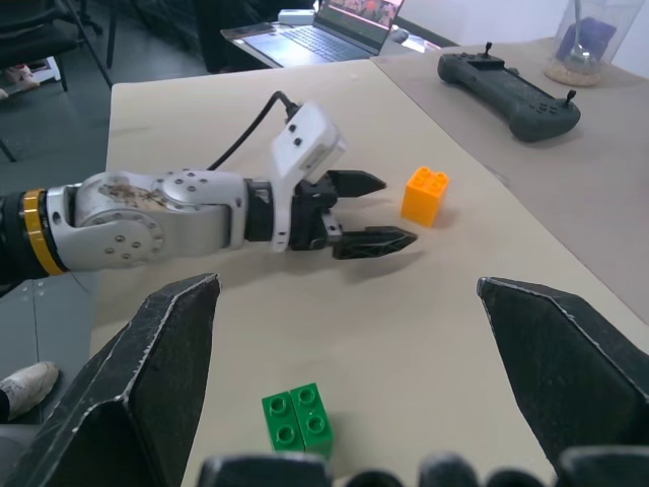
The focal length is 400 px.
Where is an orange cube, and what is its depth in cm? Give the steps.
Pixel: (427, 187)
Opposite edges: (414, 221), (432, 171)
Size in the image = √((432 - 414)² + (221 - 171)²) = 53 px
Real size ≈ 4.7 cm
Distance = focal length × real size / size in the image = 400 × 4.7 / 53 = 35.5 cm
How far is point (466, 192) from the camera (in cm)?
40.3
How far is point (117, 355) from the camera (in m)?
0.063
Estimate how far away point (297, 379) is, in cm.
25.8
